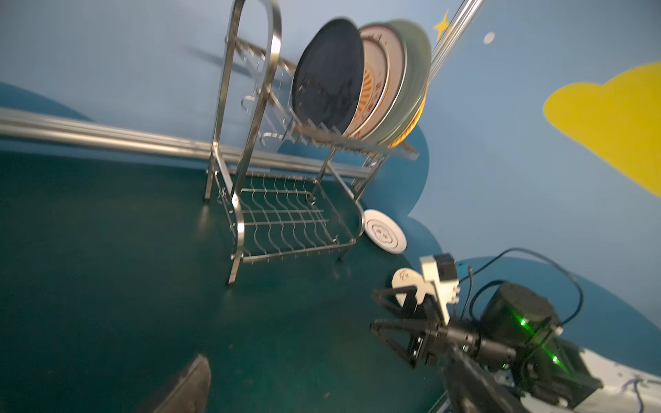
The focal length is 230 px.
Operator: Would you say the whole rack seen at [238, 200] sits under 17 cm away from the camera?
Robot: No.
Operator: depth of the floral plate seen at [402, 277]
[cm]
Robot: 70.6 cm.
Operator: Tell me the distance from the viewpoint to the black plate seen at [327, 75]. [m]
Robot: 0.385 m.
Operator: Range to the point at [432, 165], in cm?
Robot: 79.2 cm.
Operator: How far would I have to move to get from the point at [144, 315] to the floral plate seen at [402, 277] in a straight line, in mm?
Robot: 620 mm.
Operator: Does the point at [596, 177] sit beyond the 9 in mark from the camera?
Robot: Yes.
